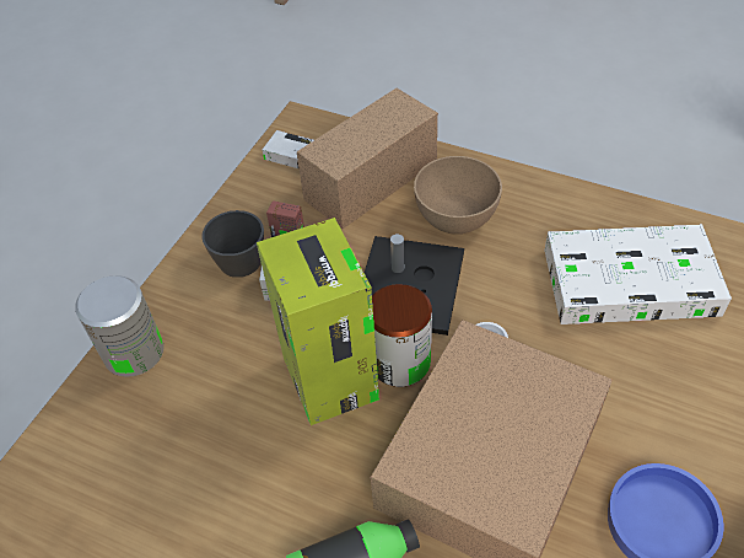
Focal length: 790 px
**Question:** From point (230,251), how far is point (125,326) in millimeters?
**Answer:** 225 mm.

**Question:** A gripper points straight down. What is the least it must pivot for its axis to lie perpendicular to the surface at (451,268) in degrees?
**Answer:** 0°.

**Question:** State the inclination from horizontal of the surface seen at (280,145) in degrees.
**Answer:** 0°.

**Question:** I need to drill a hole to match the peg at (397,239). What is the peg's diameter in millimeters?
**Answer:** 17 mm.

